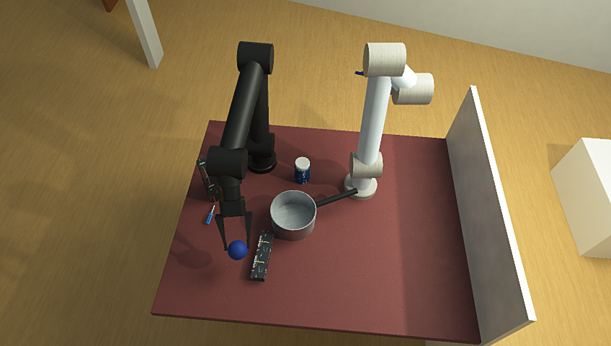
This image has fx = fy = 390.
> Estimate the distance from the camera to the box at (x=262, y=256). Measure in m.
approx. 1.39 m
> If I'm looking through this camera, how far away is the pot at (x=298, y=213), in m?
approx. 1.53 m
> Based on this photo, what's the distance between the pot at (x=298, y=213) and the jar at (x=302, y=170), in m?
approx. 0.17 m
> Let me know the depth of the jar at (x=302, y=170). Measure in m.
approx. 1.53 m
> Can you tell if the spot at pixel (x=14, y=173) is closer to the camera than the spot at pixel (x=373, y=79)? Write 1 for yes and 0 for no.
0
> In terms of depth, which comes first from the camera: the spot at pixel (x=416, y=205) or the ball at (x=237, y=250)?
the ball at (x=237, y=250)
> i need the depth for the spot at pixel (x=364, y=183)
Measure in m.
approx. 1.52 m
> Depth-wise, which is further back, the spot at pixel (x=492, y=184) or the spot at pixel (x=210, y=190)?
the spot at pixel (x=210, y=190)
